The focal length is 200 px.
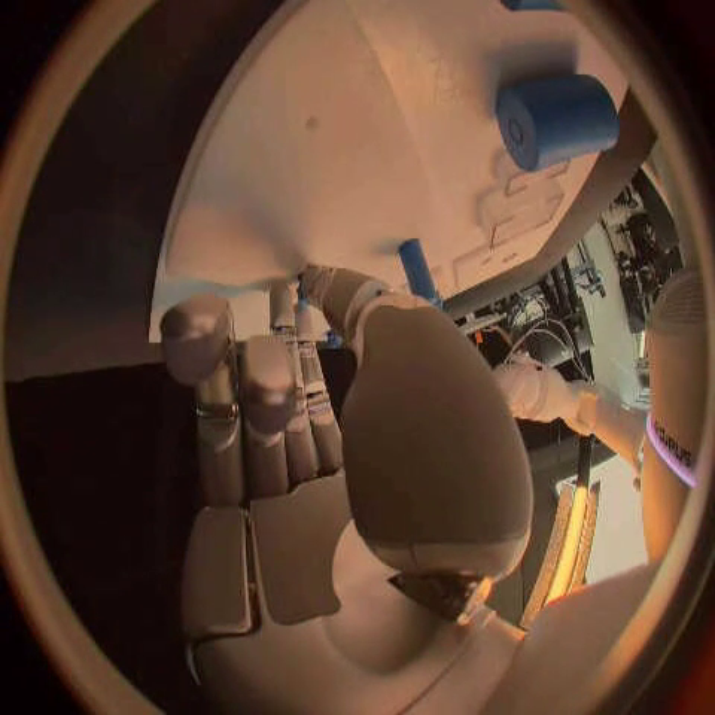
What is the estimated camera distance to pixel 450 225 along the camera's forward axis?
0.455ft

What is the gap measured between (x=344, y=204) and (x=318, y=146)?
35mm

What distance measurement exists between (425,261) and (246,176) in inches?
4.44

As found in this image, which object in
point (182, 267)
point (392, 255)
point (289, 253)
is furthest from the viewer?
point (392, 255)

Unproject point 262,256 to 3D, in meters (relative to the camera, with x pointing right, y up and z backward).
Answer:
(-0.053, 0.048, -0.107)

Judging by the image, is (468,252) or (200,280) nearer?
(200,280)

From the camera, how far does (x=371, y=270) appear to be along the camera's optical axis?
172 millimetres

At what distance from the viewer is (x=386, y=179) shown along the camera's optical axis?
88mm

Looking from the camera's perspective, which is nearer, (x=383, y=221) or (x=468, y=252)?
(x=383, y=221)

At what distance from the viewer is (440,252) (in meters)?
0.175

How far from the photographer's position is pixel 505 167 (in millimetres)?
82

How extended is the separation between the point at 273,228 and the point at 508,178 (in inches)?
5.76

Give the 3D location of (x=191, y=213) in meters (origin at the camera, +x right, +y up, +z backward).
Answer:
(-0.068, 0.049, -0.060)

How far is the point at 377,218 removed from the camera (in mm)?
113

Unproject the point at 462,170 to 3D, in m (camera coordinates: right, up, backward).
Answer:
(0.066, 0.089, -0.088)

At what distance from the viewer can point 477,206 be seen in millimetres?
120

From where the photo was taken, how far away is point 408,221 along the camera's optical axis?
0.407ft

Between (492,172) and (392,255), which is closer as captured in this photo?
(492,172)

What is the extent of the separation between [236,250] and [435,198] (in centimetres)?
12.4

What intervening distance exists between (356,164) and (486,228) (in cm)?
12.5

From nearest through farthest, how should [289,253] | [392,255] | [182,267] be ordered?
[182,267] < [289,253] < [392,255]

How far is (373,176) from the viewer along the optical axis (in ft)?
0.274

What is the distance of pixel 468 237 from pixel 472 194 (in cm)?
5.9
